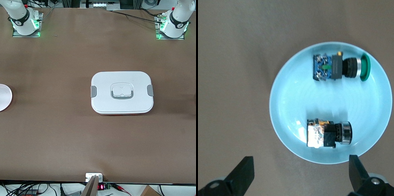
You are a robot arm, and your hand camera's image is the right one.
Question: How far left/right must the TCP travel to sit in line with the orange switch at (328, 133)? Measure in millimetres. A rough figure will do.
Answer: right: 32 mm

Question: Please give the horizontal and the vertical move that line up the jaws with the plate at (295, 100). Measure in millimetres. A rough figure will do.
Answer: left: 16 mm / up: 50 mm

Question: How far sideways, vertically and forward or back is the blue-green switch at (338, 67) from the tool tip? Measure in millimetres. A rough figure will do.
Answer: right: 44 mm / up: 98 mm / forward: 57 mm

